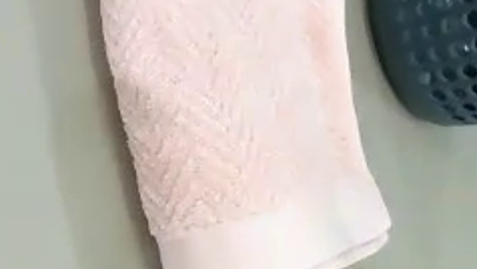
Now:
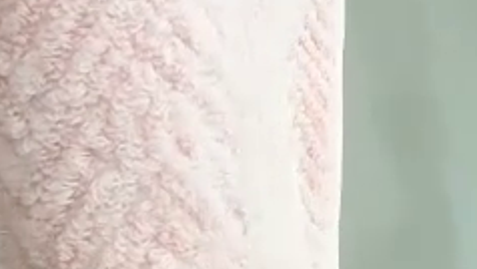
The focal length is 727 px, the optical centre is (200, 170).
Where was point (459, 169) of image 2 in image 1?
[387, 250]
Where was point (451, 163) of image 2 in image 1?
hidden
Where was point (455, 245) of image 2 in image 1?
out of view
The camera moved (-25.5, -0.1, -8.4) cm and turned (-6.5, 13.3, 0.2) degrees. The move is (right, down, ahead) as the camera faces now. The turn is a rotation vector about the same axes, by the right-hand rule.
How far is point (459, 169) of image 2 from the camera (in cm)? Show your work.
Same point in image 1: (387, 250)
Lens distortion: too large to triangulate
Depth by eye ~ 72.5 cm
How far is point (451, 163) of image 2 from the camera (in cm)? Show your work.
Same point in image 1: hidden, so can't triangulate
Depth by eye ~ 69.4 cm
